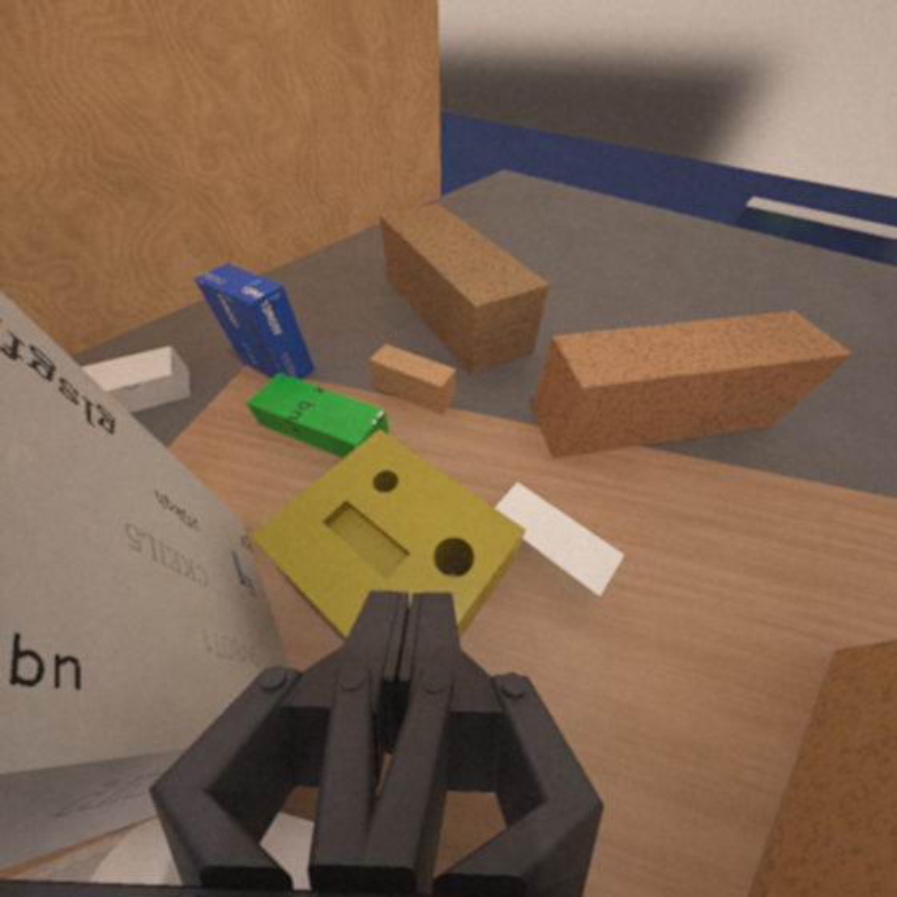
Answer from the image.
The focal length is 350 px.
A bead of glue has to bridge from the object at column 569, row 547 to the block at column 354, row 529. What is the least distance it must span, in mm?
8 mm
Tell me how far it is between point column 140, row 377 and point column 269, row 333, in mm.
103 mm
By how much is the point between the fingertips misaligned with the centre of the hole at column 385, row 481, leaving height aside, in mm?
72 mm
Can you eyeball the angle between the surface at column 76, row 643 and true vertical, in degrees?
0°
